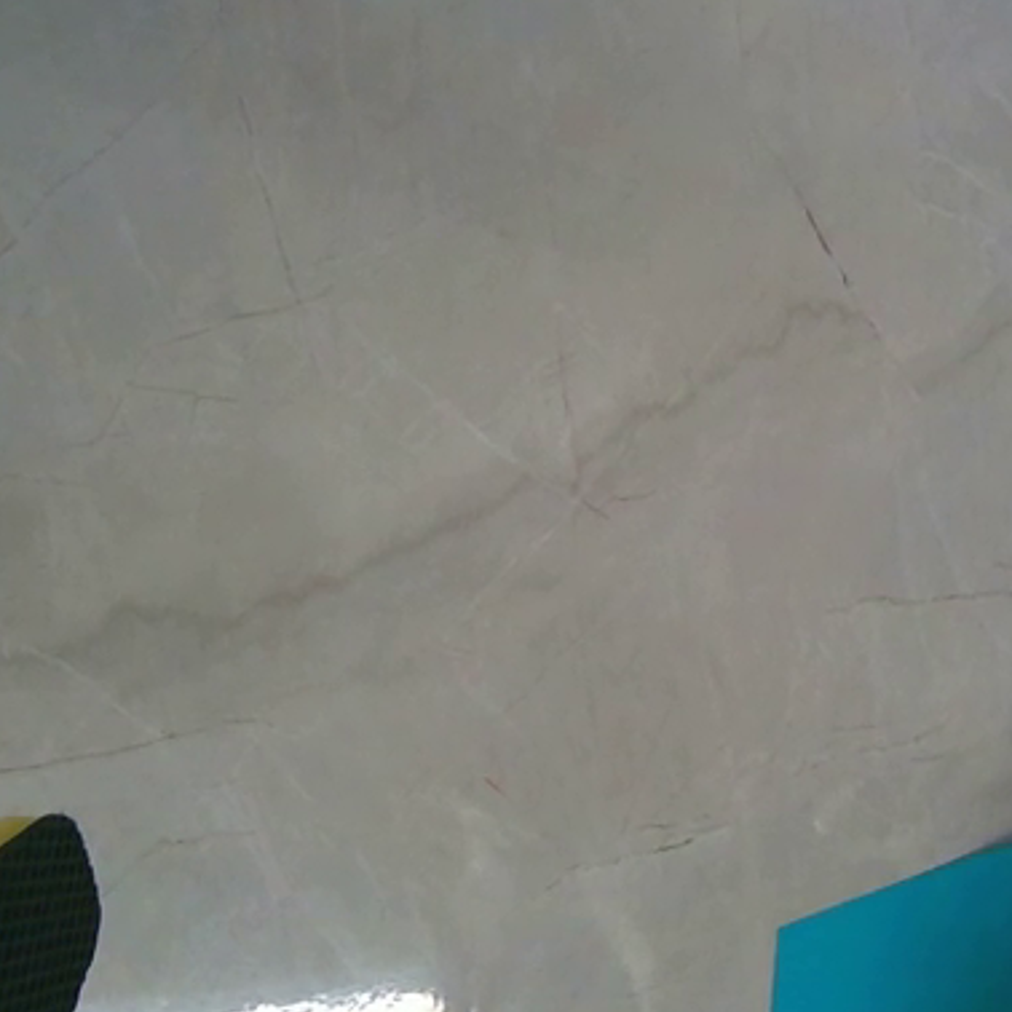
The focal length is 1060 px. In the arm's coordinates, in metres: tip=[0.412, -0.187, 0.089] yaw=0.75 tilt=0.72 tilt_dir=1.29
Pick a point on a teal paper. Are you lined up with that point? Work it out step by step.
Teal paper: pixel (967, 989)
Going straight down, the gripper lands at: (305, 683)
Error right in the picture ≈ 0.162 m
Error up in the picture ≈ -0.108 m
Picture right, in the arm's axes = (cos(yaw), sin(yaw)) = (cos(0.75), sin(0.75)) = (0.732, 0.682)
Picture up, in the arm's axes = (-sin(yaw), cos(yaw)) = (-0.682, 0.732)
Move = error right × picture right + error up × picture up = 0.162 × (0.732, 0.682) + (-0.108) × (-0.682, 0.732) = (0.192, 0.031) m
New position = tip + move = (0.412, -0.187) + (0.192, 0.031) = (0.604, -0.156) m
Distance to move = √(0.192² + 0.031²) = 0.194 m
Lined up (within 0.02 m)? 0.194 ≥ 0.02, so no
